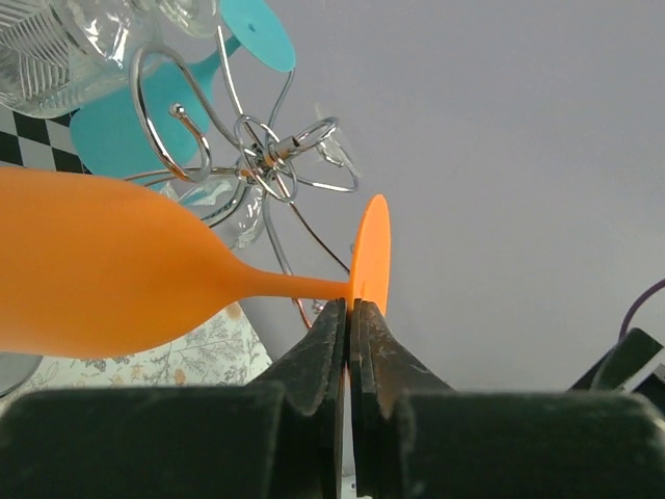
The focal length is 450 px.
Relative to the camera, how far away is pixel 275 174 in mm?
275

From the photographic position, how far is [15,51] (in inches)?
8.62

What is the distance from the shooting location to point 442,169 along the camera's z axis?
636 mm

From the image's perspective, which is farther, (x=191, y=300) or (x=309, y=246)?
(x=309, y=246)

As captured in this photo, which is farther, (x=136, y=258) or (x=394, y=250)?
(x=394, y=250)

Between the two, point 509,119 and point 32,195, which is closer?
point 32,195

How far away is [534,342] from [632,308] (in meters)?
0.15

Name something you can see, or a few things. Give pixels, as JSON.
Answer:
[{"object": "orange wine glass", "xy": [74, 265]}]

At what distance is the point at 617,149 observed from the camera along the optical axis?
0.57 m

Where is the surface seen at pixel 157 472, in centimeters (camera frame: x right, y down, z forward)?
(-1.2, 1.5, 3.1)

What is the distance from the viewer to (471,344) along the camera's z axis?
0.71 m

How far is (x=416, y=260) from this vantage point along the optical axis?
0.69m

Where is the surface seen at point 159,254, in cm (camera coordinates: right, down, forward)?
(-4.8, 0.1, 12.9)

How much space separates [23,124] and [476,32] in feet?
1.78

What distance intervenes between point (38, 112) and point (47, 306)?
0.17m

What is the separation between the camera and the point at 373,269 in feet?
0.52

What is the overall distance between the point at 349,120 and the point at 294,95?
88mm

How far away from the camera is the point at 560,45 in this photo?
54.9 centimetres
